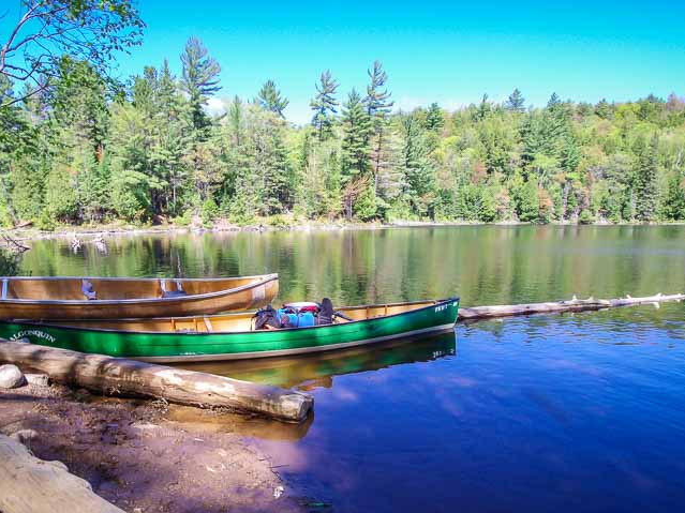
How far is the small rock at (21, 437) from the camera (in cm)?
534.4
